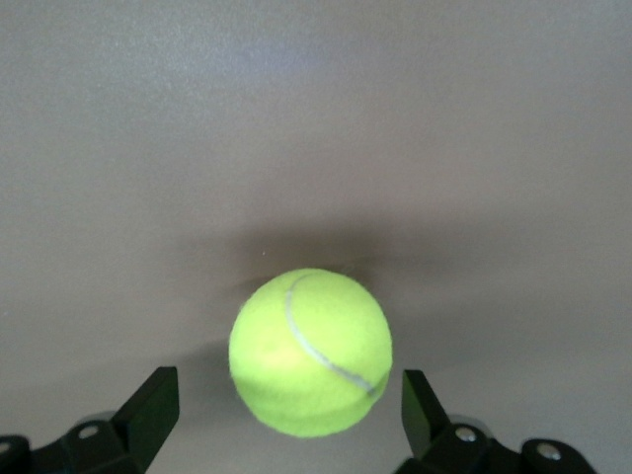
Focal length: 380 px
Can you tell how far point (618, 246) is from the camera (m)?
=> about 0.189 m
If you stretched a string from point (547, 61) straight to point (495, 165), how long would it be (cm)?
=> about 5.0 cm
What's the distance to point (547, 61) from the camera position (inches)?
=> about 6.6 in
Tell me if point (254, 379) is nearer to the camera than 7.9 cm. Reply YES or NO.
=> NO
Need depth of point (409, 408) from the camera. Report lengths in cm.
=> about 13.5 cm
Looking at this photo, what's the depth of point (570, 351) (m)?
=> about 0.198 m
